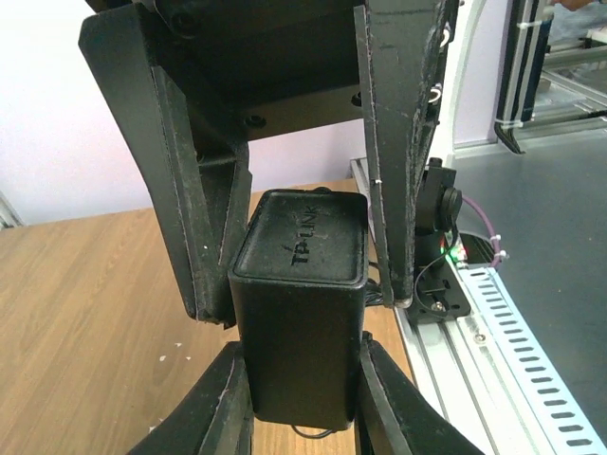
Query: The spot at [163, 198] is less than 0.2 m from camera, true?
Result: yes
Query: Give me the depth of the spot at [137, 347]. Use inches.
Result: 17.5 in
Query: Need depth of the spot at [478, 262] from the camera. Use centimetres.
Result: 47.0 cm
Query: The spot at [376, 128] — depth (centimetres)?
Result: 8.0 cm
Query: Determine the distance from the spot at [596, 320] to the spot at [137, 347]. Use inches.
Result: 20.0 in
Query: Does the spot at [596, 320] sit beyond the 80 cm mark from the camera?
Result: no
